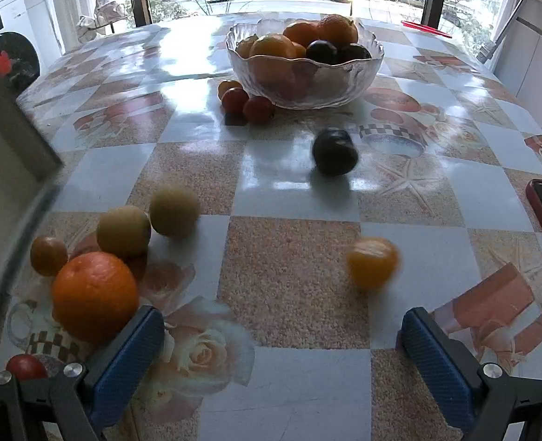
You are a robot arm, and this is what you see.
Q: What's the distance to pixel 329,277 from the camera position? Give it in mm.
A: It's 125 millimetres away.
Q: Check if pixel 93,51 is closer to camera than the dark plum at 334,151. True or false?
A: false
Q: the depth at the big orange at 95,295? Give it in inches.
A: I'd say 3.7 inches.
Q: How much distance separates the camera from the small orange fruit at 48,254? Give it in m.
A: It's about 0.114 metres away.
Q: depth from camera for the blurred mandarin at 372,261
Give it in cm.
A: About 11.1 centimetres.
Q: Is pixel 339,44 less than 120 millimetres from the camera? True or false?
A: false
